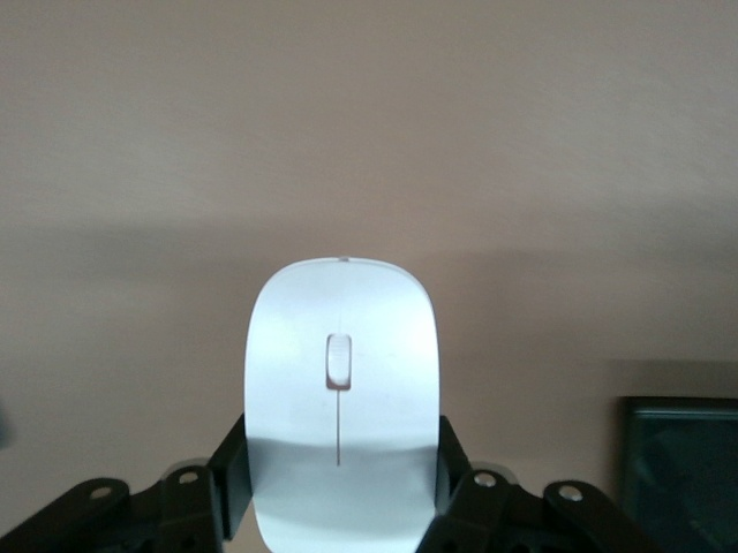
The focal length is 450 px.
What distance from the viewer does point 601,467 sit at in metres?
0.24

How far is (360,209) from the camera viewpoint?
22.6 cm

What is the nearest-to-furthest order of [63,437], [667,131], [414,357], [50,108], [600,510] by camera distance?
1. [600,510]
2. [414,357]
3. [667,131]
4. [50,108]
5. [63,437]

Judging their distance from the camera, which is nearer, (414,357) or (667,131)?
(414,357)

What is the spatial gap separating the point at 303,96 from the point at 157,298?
0.442 feet

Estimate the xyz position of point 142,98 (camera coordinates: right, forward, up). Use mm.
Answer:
(-118, 226, 94)

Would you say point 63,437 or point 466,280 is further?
point 63,437

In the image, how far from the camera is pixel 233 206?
0.23 metres

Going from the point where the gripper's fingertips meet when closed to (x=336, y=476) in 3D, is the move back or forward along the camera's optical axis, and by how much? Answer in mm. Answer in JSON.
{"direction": "back", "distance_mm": 36}

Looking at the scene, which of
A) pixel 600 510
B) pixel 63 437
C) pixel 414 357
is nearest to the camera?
pixel 600 510

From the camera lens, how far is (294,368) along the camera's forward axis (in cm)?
12.4

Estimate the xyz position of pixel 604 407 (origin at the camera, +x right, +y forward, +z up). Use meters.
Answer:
(0.121, 0.232, -0.066)

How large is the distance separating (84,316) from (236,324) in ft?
0.30

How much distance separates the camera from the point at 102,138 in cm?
23.2

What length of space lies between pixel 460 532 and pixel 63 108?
269 mm

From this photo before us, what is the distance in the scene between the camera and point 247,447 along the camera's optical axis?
135mm

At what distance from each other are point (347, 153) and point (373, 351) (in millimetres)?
130

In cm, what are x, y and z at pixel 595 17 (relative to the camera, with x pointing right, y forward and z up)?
(10.1, 20.0, 11.9)

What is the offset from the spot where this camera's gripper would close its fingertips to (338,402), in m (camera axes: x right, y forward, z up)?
(0.001, -0.041, 0.029)

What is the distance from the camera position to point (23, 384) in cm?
26.5

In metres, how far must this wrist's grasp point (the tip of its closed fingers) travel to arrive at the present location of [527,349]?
0.12

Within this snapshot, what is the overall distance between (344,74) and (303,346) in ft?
0.49

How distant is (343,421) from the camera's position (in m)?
0.12

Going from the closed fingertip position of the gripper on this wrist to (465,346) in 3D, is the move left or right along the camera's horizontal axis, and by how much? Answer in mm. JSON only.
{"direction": "right", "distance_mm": 59}

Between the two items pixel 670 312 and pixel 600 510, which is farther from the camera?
pixel 670 312

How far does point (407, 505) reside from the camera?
0.428ft

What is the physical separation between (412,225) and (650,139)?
118mm
